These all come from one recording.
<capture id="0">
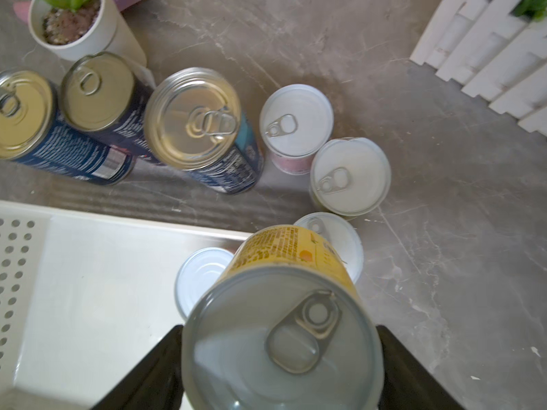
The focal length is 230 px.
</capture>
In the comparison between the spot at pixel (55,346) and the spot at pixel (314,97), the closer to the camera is the spot at pixel (314,97).
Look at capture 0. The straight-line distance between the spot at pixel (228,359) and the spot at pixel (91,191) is 34 centimeters.
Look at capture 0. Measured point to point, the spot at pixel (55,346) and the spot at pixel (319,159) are 39 centimeters apart.
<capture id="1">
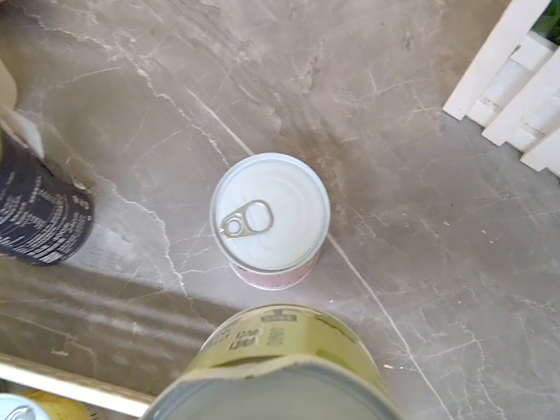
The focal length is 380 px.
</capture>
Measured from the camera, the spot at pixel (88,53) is 35 centimeters away.
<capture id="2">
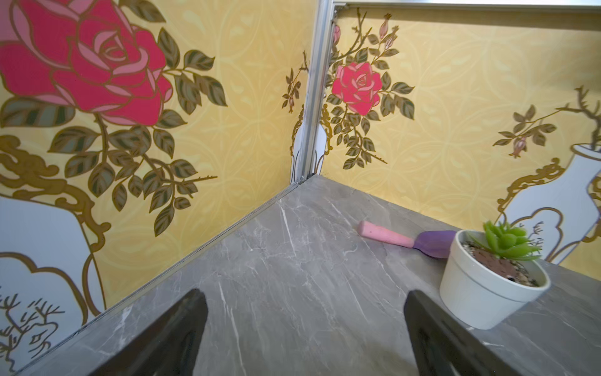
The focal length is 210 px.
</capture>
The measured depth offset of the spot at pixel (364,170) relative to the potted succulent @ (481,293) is 32 centimeters.
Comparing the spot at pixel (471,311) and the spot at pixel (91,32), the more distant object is the spot at pixel (471,311).
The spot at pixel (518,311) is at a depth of 30 centimeters.
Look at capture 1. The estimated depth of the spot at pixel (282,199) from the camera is 25 centimeters.
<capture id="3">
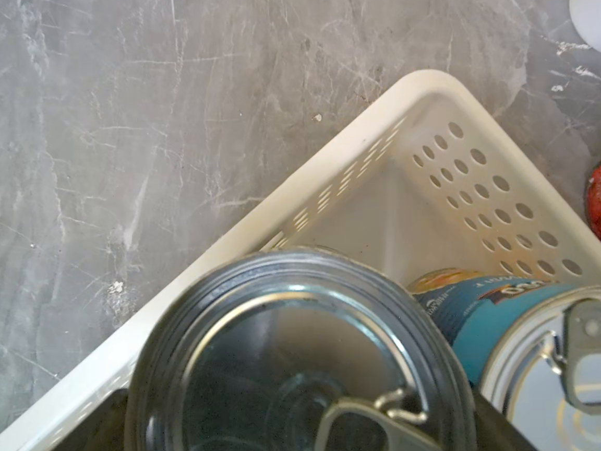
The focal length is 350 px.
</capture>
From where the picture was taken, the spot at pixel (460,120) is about 15 centimeters away.
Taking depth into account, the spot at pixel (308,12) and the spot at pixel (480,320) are 20 centimeters apart.
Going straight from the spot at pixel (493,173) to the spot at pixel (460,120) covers 3 centimeters.
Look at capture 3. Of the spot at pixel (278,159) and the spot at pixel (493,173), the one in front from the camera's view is the spot at pixel (493,173).
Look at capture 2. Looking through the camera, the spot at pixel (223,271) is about 29 centimeters away.
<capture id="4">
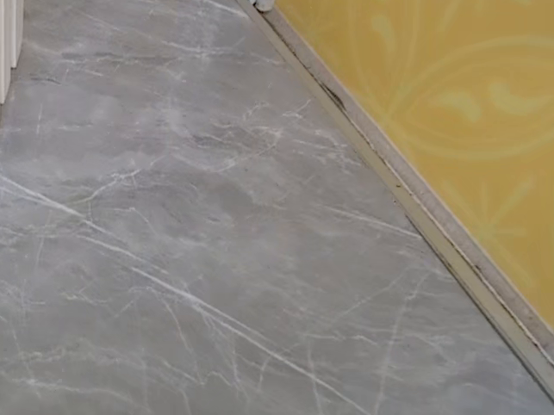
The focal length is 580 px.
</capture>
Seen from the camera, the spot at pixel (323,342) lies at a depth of 25 centimeters.
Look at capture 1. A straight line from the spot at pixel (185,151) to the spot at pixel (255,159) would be 10 centimeters long.
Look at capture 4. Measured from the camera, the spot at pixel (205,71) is 35 centimeters away.
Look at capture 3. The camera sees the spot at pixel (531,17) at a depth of 24 centimeters.
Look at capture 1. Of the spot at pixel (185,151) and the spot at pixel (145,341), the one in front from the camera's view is the spot at pixel (145,341).
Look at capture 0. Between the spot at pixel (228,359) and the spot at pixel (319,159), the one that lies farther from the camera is the spot at pixel (319,159).
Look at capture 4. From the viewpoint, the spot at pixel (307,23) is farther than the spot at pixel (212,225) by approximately 17 centimeters.
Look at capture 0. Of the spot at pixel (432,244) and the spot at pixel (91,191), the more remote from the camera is the spot at pixel (91,191).
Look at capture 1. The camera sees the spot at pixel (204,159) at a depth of 33 centimeters.
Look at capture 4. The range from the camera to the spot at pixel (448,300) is 30 centimeters.
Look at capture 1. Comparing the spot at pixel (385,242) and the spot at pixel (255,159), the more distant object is the spot at pixel (385,242).
